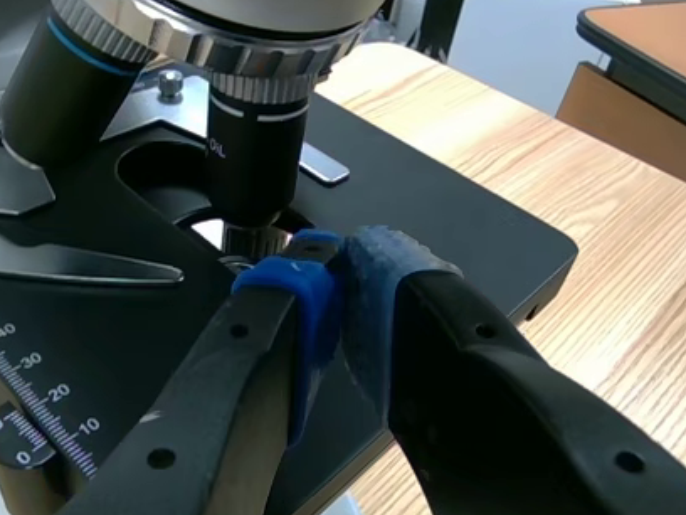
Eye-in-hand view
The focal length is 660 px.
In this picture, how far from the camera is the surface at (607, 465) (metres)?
0.07
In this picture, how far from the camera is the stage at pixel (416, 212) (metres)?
0.19
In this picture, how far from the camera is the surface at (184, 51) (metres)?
0.11
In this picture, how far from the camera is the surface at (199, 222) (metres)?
0.19
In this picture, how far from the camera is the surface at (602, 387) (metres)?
0.41
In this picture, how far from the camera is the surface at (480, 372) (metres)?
0.09
